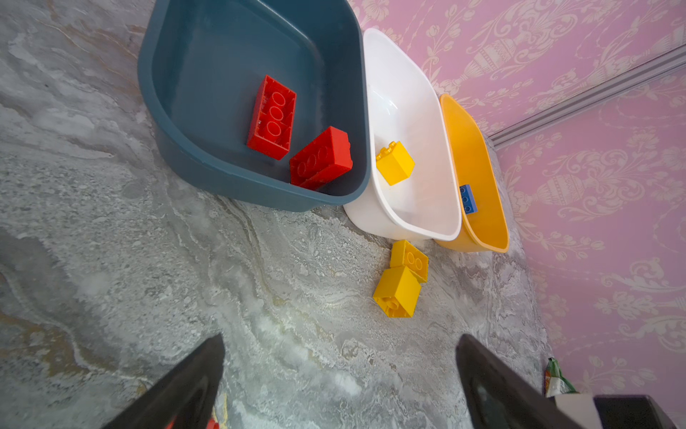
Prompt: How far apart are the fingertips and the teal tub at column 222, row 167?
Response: 10.3 cm

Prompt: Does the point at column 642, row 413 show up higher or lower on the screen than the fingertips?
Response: lower

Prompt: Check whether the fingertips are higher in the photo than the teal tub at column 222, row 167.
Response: no

